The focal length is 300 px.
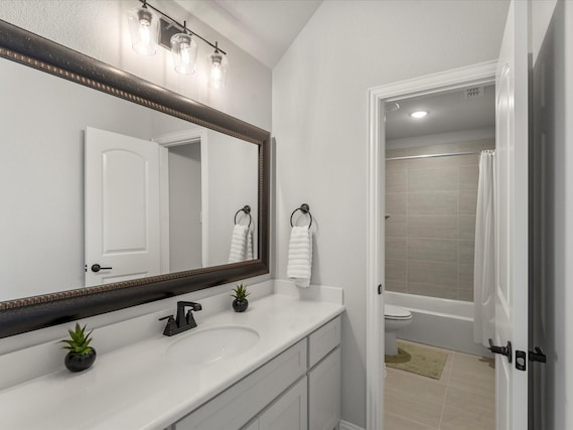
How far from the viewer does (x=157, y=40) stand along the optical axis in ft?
4.52

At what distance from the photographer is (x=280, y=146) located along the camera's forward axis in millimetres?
2095

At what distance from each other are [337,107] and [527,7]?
1.09 meters

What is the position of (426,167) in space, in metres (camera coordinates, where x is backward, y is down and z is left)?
(-3.54, -0.56, -1.66)

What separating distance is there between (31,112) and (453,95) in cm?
264

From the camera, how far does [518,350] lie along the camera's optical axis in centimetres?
84

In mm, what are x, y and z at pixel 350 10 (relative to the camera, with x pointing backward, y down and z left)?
(-1805, -1223, -388)

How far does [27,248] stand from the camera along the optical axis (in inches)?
40.9

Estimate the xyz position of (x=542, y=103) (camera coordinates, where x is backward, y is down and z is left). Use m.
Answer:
(-1.00, -0.38, -0.87)

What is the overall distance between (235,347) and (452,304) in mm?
2724

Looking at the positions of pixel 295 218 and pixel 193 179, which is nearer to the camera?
pixel 193 179

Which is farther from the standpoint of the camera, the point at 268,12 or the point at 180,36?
the point at 268,12

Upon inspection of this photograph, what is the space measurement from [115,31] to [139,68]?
15cm

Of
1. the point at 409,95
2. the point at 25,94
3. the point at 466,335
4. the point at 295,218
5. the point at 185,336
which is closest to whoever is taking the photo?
the point at 25,94

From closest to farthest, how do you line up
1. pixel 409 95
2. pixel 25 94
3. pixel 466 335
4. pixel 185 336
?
pixel 25 94 → pixel 185 336 → pixel 409 95 → pixel 466 335

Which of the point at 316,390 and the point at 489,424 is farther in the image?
the point at 489,424

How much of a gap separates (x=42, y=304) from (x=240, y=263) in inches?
38.7

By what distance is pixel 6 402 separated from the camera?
2.91ft

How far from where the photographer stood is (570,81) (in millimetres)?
733

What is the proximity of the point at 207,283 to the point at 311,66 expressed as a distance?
1475mm

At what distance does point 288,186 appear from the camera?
6.74ft

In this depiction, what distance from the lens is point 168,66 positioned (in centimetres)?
148

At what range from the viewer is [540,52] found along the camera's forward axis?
1.02m
